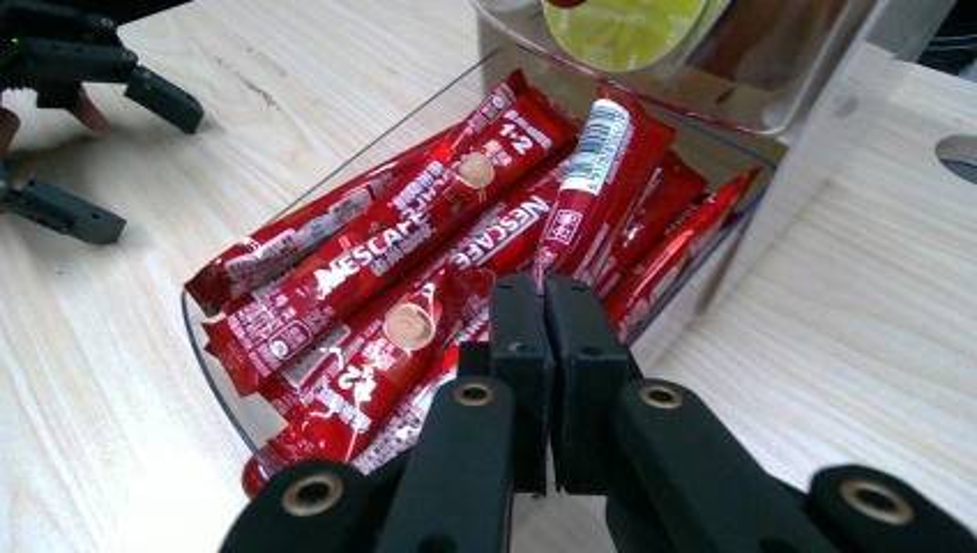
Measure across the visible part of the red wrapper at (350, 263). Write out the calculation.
Physical size ~ 14.6 cm
Edges: (223, 363), (552, 107)
Size in the image = sqrt((552 - 223)**2 + (363 - 107)**2) = 417 px
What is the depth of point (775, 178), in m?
0.144
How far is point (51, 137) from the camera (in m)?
0.326
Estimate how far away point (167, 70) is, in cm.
37.4
